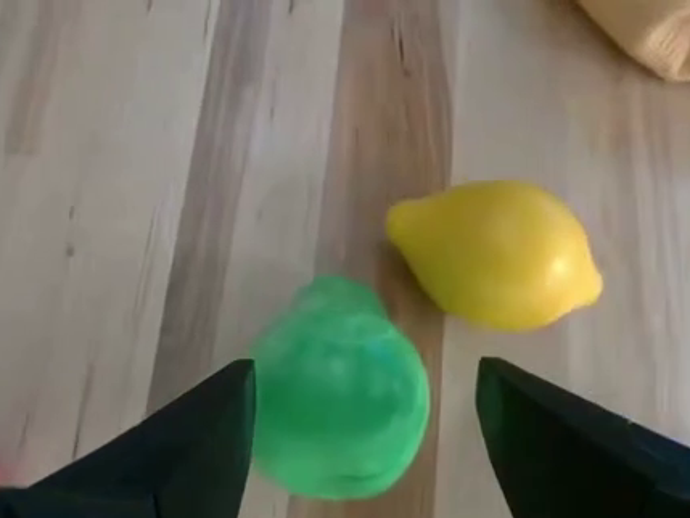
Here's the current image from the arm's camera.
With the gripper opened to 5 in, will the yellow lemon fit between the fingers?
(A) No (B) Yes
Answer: (B)
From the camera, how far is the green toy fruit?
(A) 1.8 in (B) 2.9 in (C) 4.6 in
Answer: (C)
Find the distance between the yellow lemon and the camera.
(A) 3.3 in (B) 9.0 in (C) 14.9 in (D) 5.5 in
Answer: (D)
